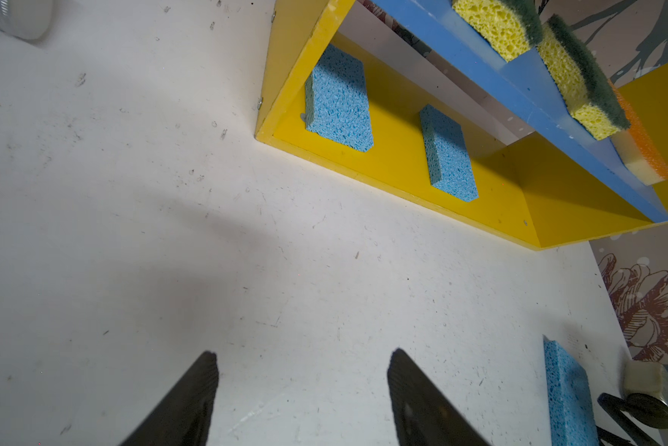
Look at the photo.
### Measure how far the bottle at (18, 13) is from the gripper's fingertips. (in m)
0.233 meters.

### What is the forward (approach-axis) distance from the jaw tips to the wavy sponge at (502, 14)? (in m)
0.132 meters.

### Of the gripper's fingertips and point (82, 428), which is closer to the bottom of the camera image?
Point (82, 428).

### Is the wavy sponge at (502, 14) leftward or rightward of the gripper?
Right.

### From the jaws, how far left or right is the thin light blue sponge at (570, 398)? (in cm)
Right by 33.6 centimeters.

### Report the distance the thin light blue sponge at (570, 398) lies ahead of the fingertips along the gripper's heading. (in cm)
12.4 centimeters.

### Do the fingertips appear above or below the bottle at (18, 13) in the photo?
Below.

